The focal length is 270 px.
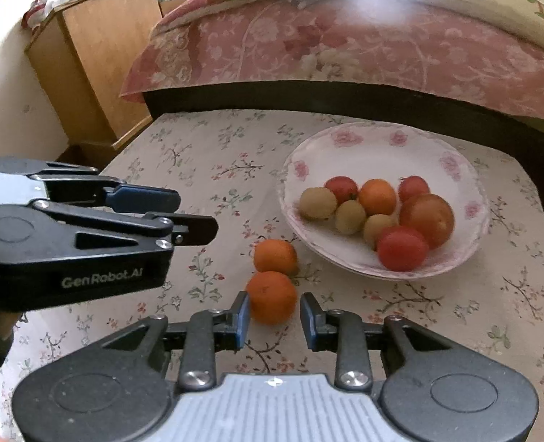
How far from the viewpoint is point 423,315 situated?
160 mm

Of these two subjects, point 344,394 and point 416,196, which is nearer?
point 344,394

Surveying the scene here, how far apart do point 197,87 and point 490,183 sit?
0.429 metres

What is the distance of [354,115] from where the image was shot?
32.2cm

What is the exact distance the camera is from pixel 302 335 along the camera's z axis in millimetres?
172

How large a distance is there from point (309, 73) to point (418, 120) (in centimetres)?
14.8

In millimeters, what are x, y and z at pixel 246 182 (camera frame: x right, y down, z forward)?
(-27, -40, 282)

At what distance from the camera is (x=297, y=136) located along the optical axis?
0.320 meters

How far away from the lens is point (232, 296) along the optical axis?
20.1cm

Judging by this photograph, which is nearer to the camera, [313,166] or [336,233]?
[336,233]

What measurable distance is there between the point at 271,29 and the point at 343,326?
1.167 feet

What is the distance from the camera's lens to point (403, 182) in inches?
8.15

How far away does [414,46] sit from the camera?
0.229 meters

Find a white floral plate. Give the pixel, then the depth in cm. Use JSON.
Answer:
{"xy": [464, 187], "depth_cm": 19.7}

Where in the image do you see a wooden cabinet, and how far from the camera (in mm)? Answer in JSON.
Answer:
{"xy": [91, 57], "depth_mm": 550}

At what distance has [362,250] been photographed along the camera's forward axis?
192 mm

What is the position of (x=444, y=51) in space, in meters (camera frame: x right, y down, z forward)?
(0.193, -0.195, 0.214)

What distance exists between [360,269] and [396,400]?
11.7 cm

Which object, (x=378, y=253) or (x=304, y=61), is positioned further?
(x=304, y=61)
